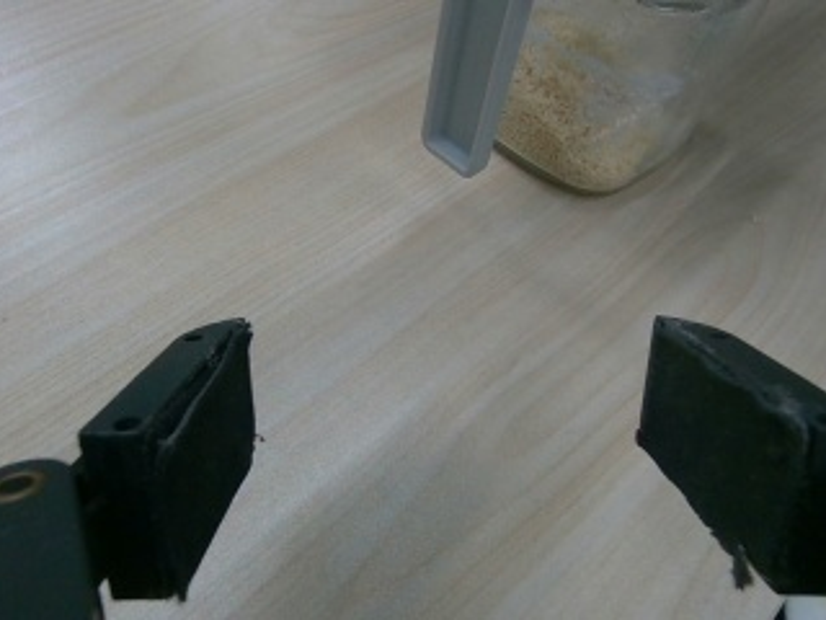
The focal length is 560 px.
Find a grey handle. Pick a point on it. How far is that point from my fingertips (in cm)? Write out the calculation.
Where the fingertips would meet: at (453, 347), depth ≈ 11.4 cm
Grey handle: at (476, 91), depth ≈ 14.9 cm
Forward = object depth − fingertip depth = 14.9 − 11.4 = 3.5 cm
Right of the fingertips ≈ 0.9 cm
Down from the fingertips ≈ -6.6 cm
Distance = √(forward² + right² + down²) = √(3.5² + 0.9² + (-6.6)²) = 7.5 cm
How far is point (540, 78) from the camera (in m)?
0.171
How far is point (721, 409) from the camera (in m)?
0.078
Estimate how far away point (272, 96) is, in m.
0.217
